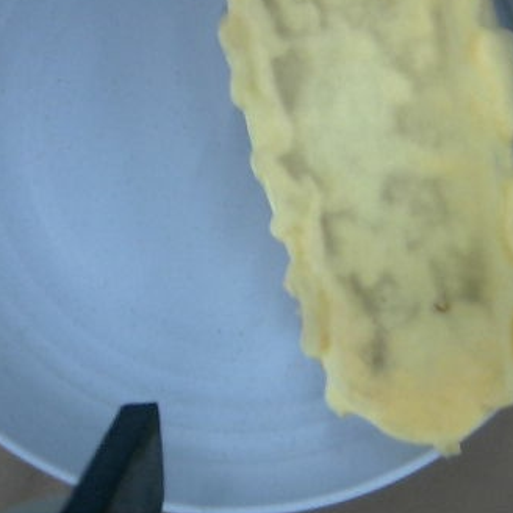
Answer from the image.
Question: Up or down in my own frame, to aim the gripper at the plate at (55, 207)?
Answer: Up.

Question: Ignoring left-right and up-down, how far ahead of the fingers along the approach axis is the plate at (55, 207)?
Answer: 5.3 centimeters forward.

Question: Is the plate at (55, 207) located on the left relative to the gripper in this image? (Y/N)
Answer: Y

